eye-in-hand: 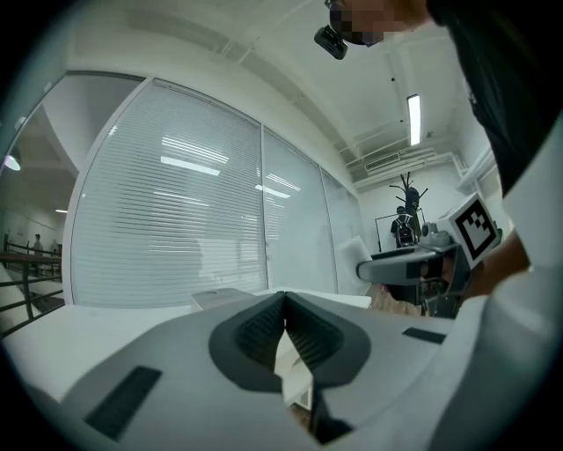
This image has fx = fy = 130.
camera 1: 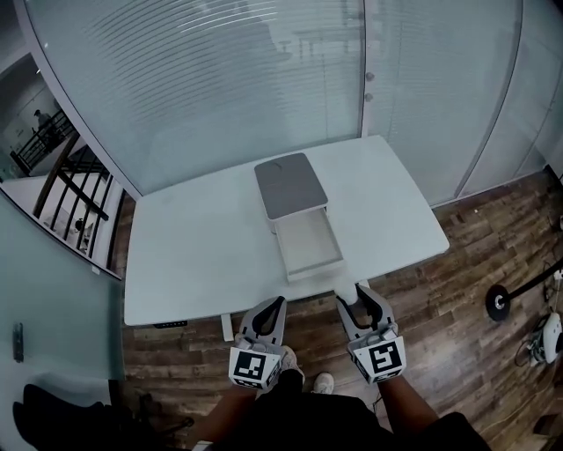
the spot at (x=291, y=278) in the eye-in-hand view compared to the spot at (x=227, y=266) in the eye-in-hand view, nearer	The spot at (x=227, y=266) in the eye-in-hand view
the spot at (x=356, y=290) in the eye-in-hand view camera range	2.0 meters
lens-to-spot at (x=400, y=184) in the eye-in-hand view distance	2.5 meters
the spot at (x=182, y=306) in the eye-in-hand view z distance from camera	0.5 meters
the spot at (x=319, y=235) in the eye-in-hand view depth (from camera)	1.4 meters
